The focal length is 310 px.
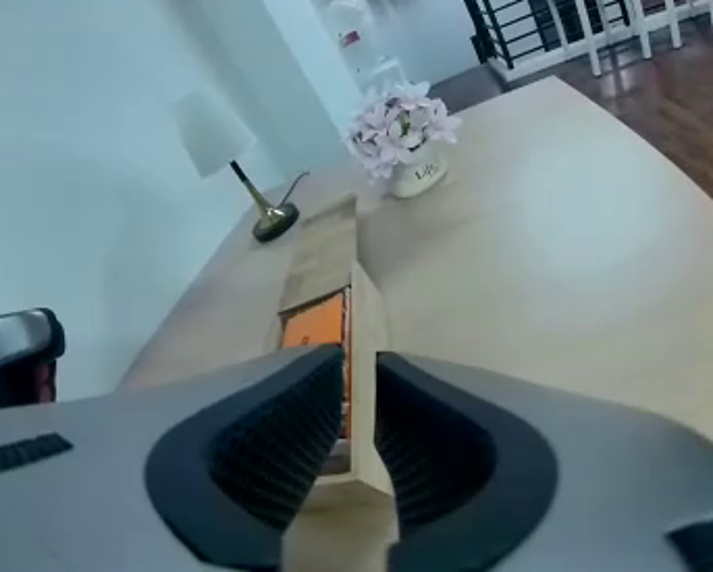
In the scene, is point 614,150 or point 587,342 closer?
point 587,342

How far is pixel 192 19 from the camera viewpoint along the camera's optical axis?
2.646ft

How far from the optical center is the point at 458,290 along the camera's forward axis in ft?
1.204

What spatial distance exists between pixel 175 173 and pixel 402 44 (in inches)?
179.12

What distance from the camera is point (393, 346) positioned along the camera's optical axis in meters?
0.365

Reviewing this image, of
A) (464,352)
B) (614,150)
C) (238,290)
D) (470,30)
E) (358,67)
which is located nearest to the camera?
(464,352)

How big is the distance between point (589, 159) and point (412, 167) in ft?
0.946

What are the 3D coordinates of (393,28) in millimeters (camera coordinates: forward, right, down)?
(3634, 578, -3809)

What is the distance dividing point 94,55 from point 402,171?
0.875 metres

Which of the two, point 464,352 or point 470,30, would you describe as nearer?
point 464,352

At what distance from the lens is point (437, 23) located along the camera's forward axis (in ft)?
11.964

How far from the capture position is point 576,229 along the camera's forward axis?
1.058 ft

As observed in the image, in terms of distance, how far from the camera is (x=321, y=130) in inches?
45.16

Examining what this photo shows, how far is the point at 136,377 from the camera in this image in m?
0.601

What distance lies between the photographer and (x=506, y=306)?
1.048 ft

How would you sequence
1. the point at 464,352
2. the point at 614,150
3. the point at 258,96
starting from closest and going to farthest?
the point at 464,352
the point at 614,150
the point at 258,96

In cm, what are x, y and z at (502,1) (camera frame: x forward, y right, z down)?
(253.6, 182.1, -330.0)

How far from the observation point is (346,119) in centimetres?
123.3

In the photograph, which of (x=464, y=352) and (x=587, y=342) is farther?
(x=464, y=352)

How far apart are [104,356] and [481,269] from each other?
2.477 feet

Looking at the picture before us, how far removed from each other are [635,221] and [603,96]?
218.1 centimetres

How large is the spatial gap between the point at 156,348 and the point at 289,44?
1.080 m

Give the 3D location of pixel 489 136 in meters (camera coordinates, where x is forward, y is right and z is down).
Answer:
(0.561, 0.278, -0.295)
